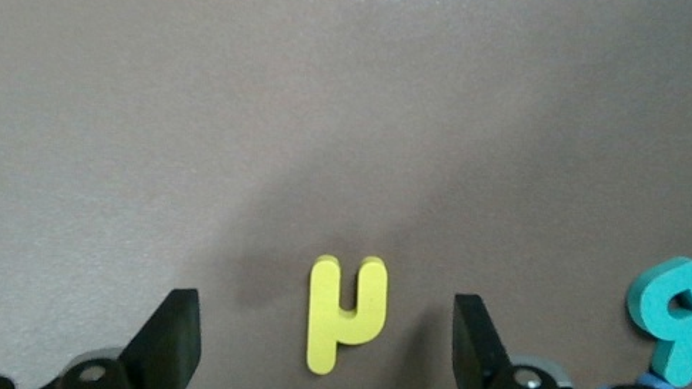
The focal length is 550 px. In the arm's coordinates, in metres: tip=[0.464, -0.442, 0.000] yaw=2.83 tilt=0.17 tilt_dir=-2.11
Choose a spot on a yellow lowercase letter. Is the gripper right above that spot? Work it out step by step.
Yellow lowercase letter: at (343, 312)
Spot straight below the gripper: (325, 329)
Gap right in the picture ≈ 0.005 m
Gap up in the picture ≈ 0.004 m
Picture right, in the arm's axes = (cos(yaw), sin(yaw)) = (cos(2.83), sin(2.83)) = (-0.952, 0.307)
Picture up, in the arm's axes = (-sin(yaw), cos(yaw)) = (-0.307, -0.952)
Move = gap right × picture right + gap up × picture up = 0.005 × (-0.952, 0.307) + 0.004 × (-0.307, -0.952) = (-0.006, -0.002) m
New position = tip + move = (0.464, -0.442) + (-0.006, -0.002) = (0.458, -0.444) m
Length of the move = √((-0.006)² + (-0.002)²) = 0.006 m
Lined up (within 0.02 m)? 0.006 < 0.02, so yes
